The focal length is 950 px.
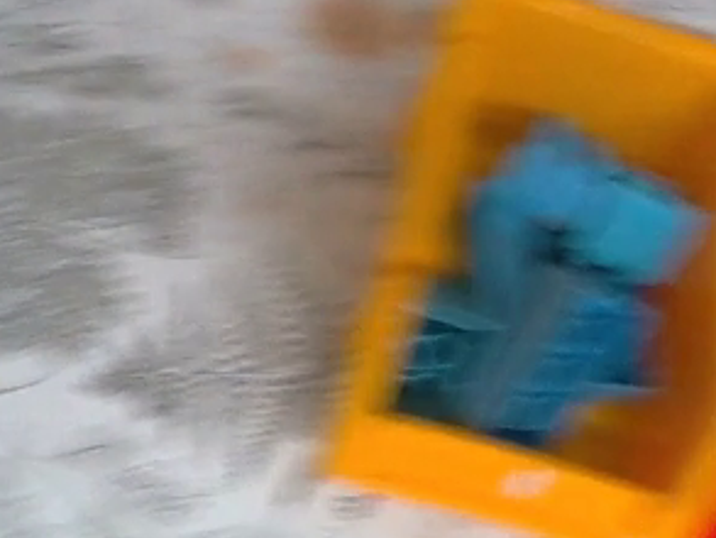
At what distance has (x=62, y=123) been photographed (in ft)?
1.200

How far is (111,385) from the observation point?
33.2cm

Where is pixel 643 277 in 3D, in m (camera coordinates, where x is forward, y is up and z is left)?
(0.349, -0.003, -0.102)

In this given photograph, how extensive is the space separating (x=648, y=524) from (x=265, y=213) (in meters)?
0.175

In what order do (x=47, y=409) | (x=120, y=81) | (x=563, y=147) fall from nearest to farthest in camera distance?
(x=47, y=409) < (x=563, y=147) < (x=120, y=81)

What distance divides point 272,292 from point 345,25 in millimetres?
130

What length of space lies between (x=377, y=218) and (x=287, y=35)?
0.301 ft

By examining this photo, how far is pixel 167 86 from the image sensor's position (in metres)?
0.383

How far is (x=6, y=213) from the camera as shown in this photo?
1.138ft

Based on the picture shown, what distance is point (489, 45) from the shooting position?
1.167 ft

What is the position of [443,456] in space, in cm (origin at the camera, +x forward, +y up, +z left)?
(30.4, -5.9, -2.7)

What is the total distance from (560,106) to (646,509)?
15.7cm

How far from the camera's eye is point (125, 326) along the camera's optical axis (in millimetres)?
341

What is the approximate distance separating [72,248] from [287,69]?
119mm

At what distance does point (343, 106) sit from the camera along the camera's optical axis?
397mm

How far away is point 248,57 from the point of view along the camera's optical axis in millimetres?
396

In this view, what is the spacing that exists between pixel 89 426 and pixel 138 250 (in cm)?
6.9

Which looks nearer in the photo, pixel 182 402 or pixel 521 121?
pixel 182 402

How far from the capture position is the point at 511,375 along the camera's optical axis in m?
0.320

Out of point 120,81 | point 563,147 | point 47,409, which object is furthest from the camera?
point 120,81

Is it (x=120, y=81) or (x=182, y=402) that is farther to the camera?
(x=120, y=81)

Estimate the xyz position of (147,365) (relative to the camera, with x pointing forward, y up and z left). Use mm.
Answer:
(337, -34, 75)
